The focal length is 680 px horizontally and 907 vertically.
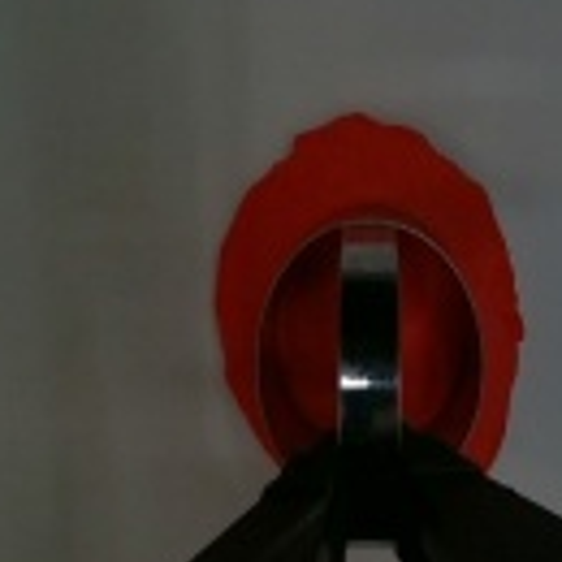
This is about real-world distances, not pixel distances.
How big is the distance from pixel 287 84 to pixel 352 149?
0.074 ft

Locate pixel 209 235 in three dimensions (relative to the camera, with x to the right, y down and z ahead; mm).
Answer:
(-20, -9, 200)

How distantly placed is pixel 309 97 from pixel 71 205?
0.073 meters

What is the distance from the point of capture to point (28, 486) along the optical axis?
216mm

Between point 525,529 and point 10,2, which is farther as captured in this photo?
point 10,2

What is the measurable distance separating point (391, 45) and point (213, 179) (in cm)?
5.7

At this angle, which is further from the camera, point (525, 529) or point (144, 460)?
point (144, 460)

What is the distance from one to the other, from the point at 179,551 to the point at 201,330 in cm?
5.4

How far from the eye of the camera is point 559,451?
0.639 feet

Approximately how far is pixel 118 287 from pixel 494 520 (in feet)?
0.454

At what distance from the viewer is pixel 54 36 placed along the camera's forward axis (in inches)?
7.86

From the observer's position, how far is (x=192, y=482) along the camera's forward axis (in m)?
0.209

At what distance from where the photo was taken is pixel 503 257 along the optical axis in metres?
0.190

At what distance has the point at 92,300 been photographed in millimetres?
207

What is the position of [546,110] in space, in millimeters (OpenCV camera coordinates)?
(73, -35, 186)

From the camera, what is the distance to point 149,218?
0.202 meters

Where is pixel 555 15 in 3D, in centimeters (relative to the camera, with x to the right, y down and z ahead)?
(7.4, -5.4, 18.3)

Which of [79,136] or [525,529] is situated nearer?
[525,529]

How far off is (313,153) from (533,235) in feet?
0.212

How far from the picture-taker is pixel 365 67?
19.1 cm

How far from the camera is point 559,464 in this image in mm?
195
